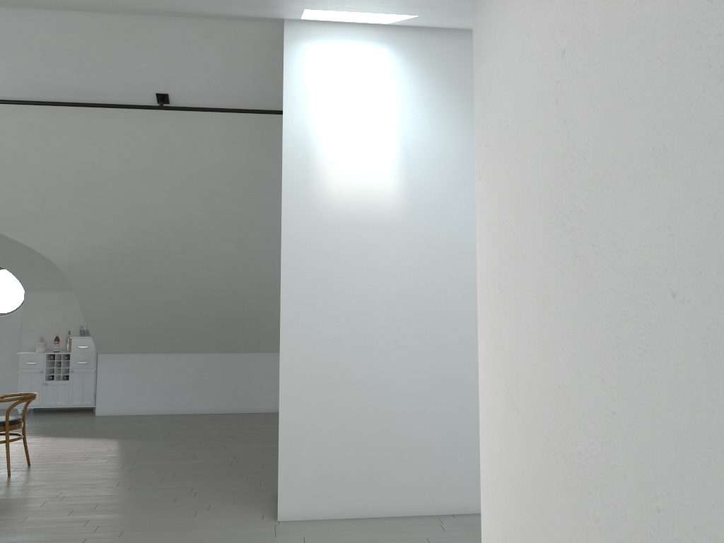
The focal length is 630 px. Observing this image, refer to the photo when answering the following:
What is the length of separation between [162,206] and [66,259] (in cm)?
162

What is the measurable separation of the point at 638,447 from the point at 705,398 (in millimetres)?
219

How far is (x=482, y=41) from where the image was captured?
2.02 m

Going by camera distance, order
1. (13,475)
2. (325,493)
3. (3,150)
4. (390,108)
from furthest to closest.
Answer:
(3,150)
(13,475)
(390,108)
(325,493)

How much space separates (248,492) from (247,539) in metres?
1.14

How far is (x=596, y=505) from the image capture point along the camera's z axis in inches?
49.1

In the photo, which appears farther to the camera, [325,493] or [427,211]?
[427,211]

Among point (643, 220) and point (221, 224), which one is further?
point (221, 224)

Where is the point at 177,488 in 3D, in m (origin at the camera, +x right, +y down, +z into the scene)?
(-1.60, 2.05, 5.43)

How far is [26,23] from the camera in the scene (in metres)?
5.53

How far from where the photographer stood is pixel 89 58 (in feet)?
19.1

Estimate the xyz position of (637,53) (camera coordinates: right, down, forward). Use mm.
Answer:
(492, -356, 1119)

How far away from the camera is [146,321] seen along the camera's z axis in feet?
29.1

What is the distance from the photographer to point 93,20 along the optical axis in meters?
5.55

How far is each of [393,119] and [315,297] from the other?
5.06ft

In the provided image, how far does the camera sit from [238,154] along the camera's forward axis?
22.2 ft

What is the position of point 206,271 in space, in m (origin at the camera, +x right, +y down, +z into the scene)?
(-2.03, 0.24, 8.16)

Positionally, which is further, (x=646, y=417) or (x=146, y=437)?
(x=146, y=437)

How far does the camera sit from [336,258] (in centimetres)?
483

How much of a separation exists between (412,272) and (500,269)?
3070 mm

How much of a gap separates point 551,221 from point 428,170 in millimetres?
3552

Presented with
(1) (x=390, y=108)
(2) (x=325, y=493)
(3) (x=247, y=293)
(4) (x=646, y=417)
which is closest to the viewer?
(4) (x=646, y=417)

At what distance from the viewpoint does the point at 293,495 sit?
15.2 feet
